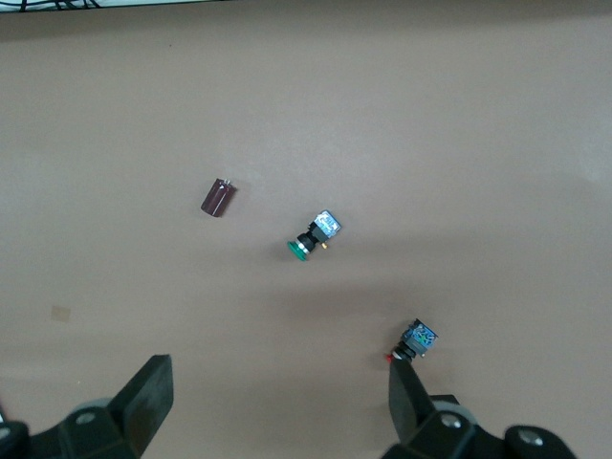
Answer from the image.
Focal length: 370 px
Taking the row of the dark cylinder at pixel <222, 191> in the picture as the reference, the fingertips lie below it.
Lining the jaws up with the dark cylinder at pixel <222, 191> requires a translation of 11.0 cm left and 7.3 cm up.
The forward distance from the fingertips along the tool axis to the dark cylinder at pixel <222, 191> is 38.3 cm.
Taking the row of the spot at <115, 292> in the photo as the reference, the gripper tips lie below it.
